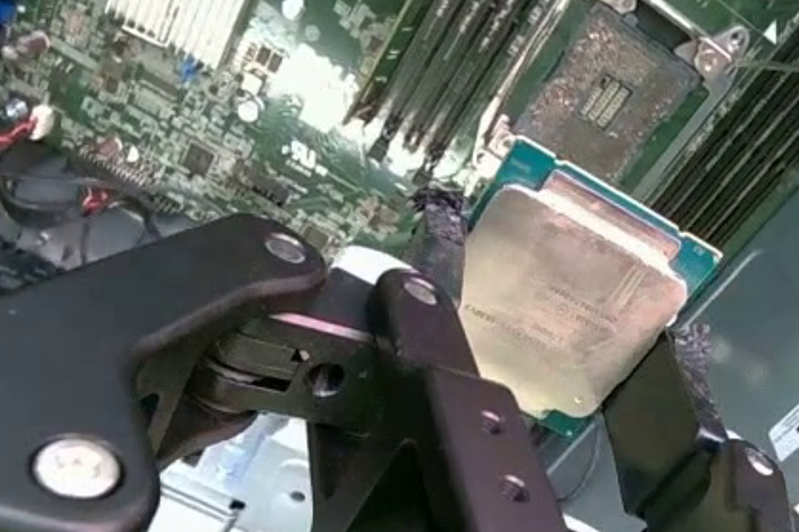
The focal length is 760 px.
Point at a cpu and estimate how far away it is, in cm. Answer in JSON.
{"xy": [567, 300], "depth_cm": 14.2}
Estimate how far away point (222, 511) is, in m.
0.329
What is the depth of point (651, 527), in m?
0.127
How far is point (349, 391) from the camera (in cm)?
10.4
